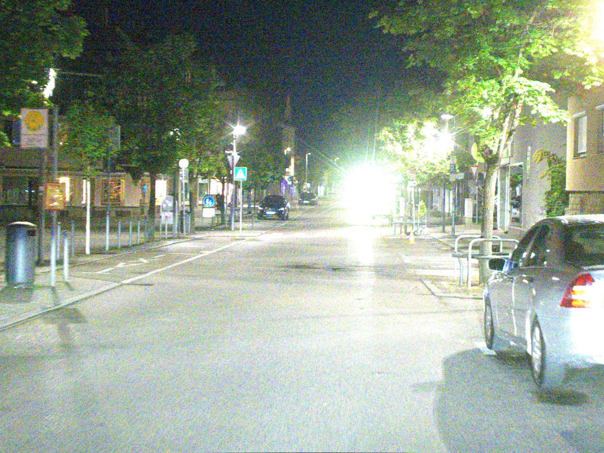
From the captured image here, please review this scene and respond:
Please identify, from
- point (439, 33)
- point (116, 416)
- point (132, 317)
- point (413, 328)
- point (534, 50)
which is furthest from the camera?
point (439, 33)

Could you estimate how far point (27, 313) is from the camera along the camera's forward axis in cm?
1676

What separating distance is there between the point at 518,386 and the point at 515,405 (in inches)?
43.0

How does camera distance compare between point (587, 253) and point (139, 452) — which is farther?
point (587, 253)

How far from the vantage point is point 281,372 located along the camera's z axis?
11.4 metres

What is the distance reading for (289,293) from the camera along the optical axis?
2095 centimetres

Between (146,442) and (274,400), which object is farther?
(274,400)

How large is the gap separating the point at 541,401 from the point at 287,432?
8.17 ft

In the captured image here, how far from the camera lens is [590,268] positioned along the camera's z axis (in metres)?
10.0

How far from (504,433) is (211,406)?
7.24ft

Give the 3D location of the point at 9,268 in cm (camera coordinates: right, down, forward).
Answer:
(-571, 82, 2528)

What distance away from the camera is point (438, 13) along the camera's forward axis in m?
22.5

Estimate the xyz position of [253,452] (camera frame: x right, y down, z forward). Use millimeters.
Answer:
(-292, 1351, 7806)

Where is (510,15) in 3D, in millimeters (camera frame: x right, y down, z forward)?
(3357, -3385, 20853)

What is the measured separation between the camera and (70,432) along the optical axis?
8.47 meters

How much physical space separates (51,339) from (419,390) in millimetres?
5302

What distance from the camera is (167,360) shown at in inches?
481

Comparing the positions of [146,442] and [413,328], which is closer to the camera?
[146,442]

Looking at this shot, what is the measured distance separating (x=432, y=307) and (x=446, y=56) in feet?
20.0

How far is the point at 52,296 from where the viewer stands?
19176 millimetres

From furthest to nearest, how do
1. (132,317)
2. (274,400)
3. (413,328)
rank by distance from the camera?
(132,317) → (413,328) → (274,400)

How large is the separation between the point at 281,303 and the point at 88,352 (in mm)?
6291

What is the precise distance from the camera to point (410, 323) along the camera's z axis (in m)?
16.2
